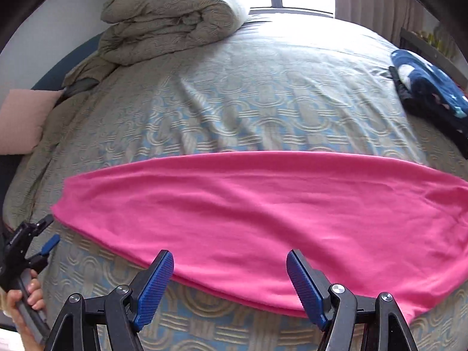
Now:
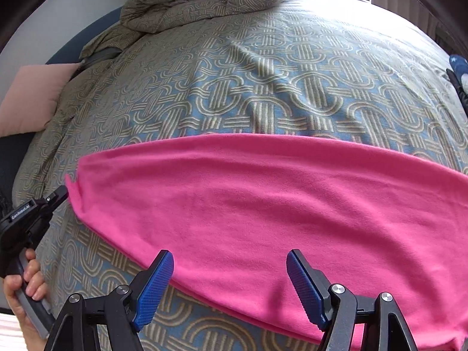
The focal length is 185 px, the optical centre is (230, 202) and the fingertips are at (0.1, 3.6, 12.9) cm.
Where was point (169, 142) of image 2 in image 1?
[133, 165]
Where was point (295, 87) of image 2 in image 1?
[216, 116]
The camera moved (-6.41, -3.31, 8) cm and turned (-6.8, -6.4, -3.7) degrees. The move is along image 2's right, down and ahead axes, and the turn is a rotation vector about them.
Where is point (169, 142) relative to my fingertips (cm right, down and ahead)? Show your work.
In image 1: (133, 165)
Lens distortion: too large to triangulate
Depth ≈ 18.9 cm
Right of the camera ≈ -6.8 cm
Down from the camera ≈ -6.6 cm
From the fingertips = (right, down, depth) - fingertips = (-6.8, -6.6, 18.9) - (0.1, 3.6, 12.9) = (-6.9, -10.2, 6.0) cm
If I closed now, would that point be between the fingertips? no
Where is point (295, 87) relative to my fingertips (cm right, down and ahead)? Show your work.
In image 1: (216, 116)
Lens distortion: too large to triangulate
Depth ≈ 18.7 cm
Right of the camera ≈ 8.1 cm
Down from the camera ≈ -14.3 cm
From the fingertips = (right, down, depth) - fingertips = (8.1, -14.3, 18.7) - (0.1, 3.6, 12.9) = (8.0, -17.9, 5.8) cm
If I closed now, would that point be between the fingertips? no
